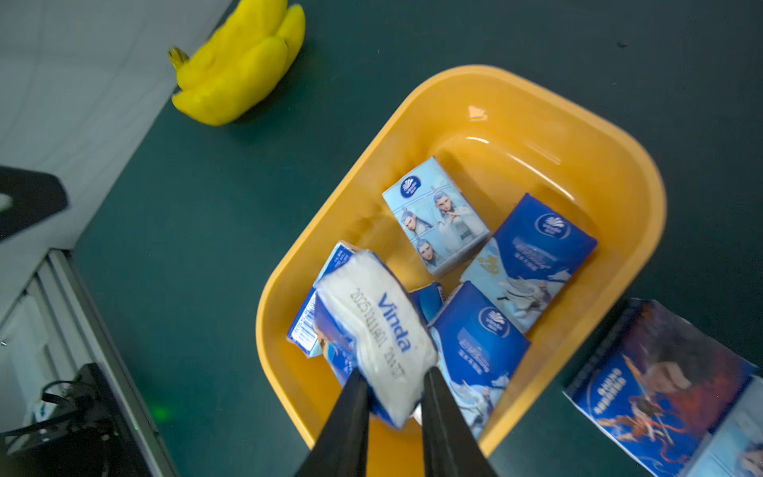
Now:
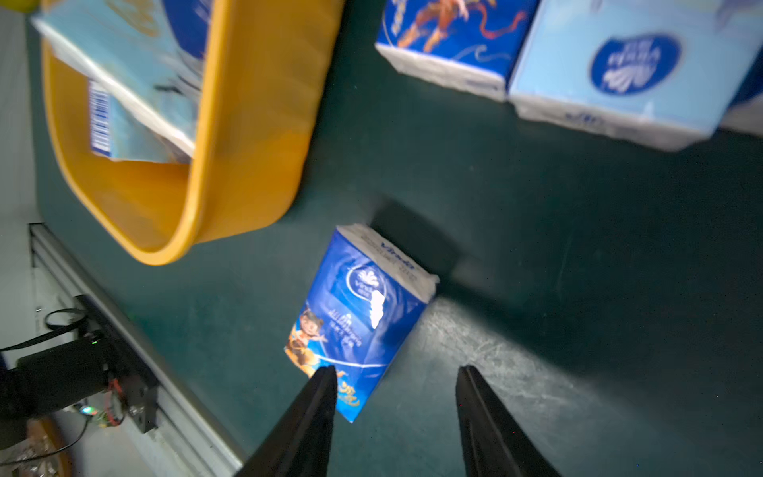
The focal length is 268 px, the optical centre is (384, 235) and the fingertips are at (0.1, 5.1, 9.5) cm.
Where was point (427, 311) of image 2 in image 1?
out of view
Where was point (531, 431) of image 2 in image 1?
out of view
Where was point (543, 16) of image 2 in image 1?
[700, 468]
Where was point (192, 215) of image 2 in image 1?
out of view
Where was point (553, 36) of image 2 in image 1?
out of view
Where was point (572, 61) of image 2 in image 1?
out of view
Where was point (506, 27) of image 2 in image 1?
[675, 459]
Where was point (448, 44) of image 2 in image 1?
[636, 446]
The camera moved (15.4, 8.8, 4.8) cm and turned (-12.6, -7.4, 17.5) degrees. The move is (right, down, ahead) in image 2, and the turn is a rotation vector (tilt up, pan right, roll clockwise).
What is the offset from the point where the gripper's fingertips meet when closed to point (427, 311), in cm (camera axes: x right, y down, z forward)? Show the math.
In image 1: out of view, so can't triangulate
Depth by eye ≈ 13.5 cm
Right of the camera ≈ 2.1 cm
Down from the camera ≈ 3.5 cm
Offset = (right, down, depth) − fingertips = (2.1, 3.5, 13.5) − (0.1, 5.1, 9.5) = (2.0, -1.6, 4.0) cm
Between the fingers? no
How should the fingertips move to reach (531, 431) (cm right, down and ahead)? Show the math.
In image 1: out of view, so can't triangulate
Depth by eye ≈ 11.8 cm
Right of the camera ≈ 6.5 cm
Down from the camera ≈ 8.1 cm
Offset = (right, down, depth) − fingertips = (6.5, 8.1, 11.8) − (0.1, 5.1, 9.5) = (6.4, 3.0, 2.3) cm
Between the fingers? no
